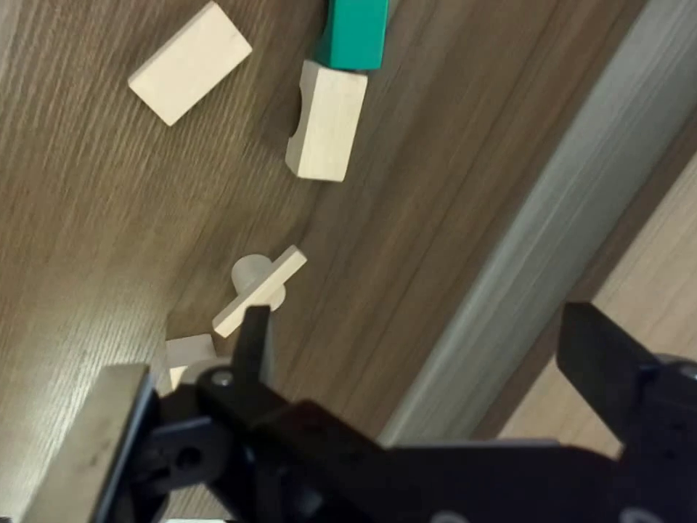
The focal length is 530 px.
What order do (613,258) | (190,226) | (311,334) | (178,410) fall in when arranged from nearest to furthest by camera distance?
(178,410)
(190,226)
(311,334)
(613,258)

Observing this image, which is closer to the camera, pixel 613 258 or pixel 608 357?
pixel 608 357

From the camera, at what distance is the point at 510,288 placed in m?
0.442

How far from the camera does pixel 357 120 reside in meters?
0.326

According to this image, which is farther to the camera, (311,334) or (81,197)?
(311,334)

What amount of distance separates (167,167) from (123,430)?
0.757 ft

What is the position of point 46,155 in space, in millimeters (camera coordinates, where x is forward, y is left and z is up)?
(273, 158, 55)

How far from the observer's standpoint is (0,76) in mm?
250

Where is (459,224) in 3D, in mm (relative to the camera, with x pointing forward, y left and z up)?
(393, -81, 27)

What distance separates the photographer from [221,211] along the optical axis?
0.323 metres

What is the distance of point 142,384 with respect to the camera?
0.108 meters

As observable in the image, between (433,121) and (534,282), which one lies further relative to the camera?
(534,282)

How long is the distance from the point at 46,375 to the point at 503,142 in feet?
1.109

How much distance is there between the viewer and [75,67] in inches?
10.22

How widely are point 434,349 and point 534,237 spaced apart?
0.397 feet

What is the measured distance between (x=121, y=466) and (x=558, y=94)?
363 mm

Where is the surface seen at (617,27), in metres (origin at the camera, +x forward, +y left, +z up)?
(0.358, -0.177, 0.154)

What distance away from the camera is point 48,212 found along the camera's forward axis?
0.286 metres

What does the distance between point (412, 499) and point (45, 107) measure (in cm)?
27.1

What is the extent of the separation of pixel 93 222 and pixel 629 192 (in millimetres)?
389

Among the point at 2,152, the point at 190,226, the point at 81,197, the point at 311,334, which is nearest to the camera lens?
the point at 2,152

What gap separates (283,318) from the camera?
0.378 metres

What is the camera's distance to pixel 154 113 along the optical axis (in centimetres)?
28.3
